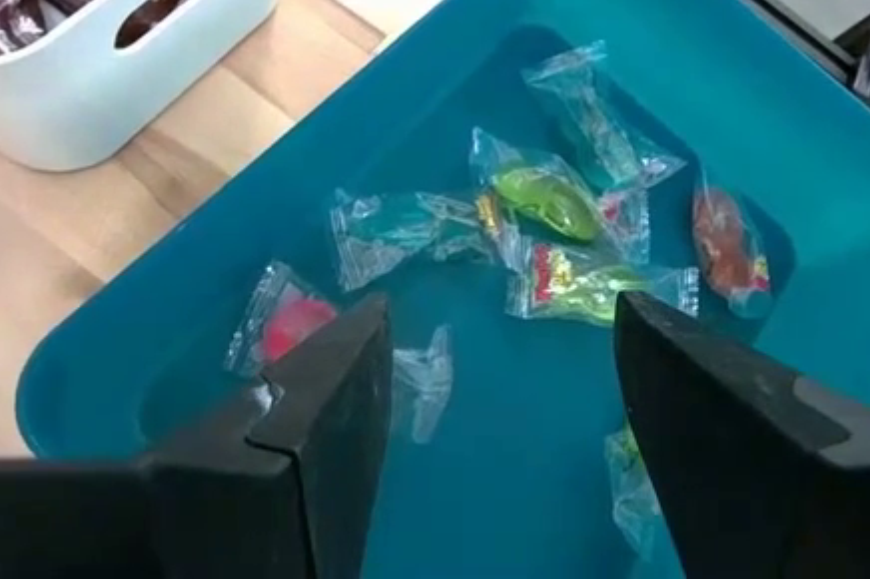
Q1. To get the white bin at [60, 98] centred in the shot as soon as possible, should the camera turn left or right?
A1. Left.

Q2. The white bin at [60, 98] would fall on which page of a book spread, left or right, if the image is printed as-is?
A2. Left.

